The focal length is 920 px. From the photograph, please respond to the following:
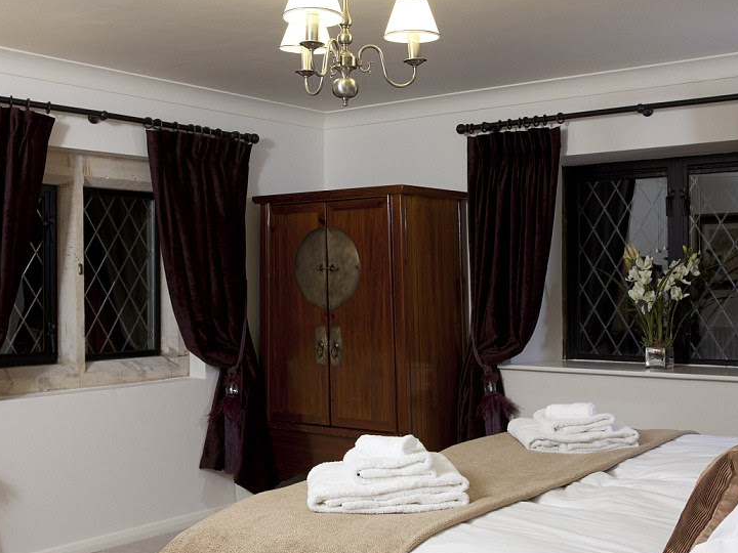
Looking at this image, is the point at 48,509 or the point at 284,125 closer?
the point at 48,509

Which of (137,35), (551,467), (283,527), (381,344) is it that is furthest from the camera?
(381,344)

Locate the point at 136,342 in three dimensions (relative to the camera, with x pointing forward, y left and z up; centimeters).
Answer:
(488, 122, -35)

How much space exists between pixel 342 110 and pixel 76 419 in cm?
235

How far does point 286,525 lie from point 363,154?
354 cm

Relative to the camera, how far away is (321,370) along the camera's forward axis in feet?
16.0

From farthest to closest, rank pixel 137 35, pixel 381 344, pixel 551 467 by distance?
pixel 381 344
pixel 137 35
pixel 551 467

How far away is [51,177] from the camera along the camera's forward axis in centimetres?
445

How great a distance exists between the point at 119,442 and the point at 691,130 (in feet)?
10.3

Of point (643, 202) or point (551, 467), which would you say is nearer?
point (551, 467)

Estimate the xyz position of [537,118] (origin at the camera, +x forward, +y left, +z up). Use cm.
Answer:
(472, -86, 81)

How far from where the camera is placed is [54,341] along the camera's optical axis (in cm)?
450

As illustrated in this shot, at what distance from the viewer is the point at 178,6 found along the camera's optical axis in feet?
11.3

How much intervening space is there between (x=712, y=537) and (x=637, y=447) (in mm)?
1393

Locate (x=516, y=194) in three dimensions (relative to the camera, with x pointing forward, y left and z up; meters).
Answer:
(4.71, -0.75, 0.42)

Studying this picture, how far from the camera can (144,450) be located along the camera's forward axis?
4.61 metres

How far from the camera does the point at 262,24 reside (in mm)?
3685

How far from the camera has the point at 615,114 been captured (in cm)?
459

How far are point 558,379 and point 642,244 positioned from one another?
0.90 metres

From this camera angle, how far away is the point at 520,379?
4820mm

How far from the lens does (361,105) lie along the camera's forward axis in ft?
17.6

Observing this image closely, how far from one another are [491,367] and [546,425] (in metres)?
1.59

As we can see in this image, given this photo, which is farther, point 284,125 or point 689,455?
point 284,125
